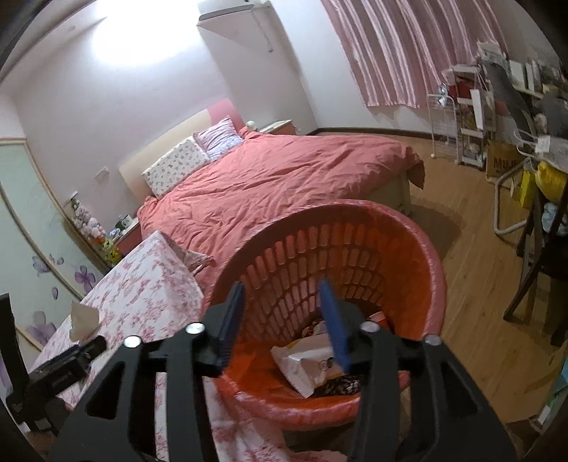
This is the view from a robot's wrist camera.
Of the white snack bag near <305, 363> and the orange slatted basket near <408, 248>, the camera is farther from the white snack bag.
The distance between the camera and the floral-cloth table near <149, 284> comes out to 32 centimeters.
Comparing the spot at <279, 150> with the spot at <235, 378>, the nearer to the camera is the spot at <235, 378>.
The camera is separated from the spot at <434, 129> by 159 centimeters.
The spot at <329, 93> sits 240 centimeters from the camera.
